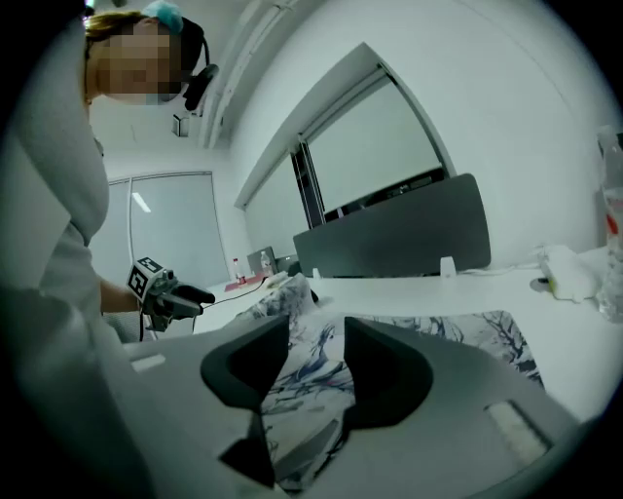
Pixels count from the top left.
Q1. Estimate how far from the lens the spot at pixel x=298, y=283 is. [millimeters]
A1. Roughly 374 mm from the viewpoint.

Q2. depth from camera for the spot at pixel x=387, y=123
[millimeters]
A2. About 526 mm.

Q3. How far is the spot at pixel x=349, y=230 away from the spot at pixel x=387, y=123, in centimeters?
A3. roughly 56.8 cm

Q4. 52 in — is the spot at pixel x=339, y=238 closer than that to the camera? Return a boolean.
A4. True

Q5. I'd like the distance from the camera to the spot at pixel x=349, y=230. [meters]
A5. Roughly 0.518 m.

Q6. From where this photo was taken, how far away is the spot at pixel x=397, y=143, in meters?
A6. That's 0.527 m.

